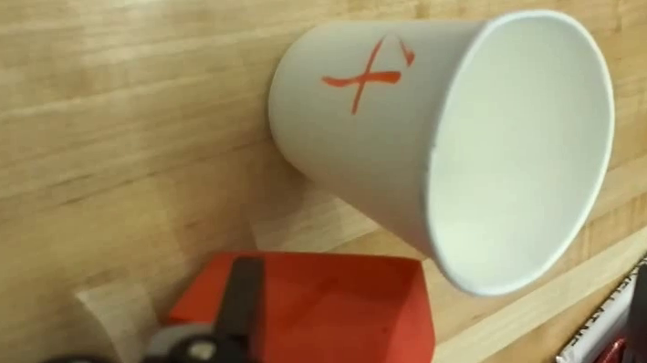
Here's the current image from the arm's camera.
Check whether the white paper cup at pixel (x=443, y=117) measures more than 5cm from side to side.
Yes
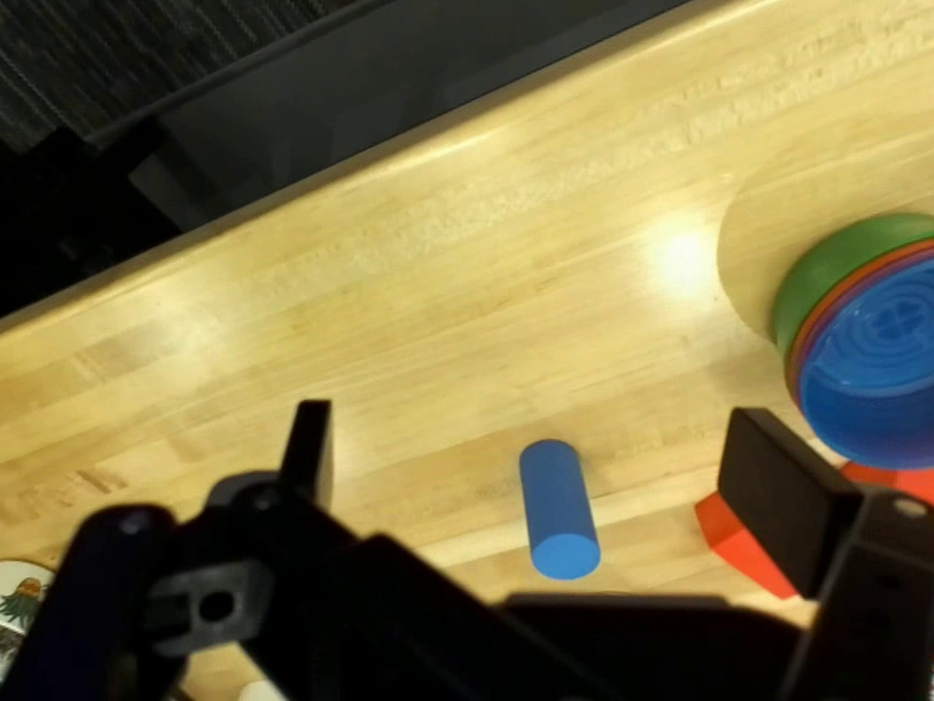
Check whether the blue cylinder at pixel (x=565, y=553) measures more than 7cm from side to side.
No
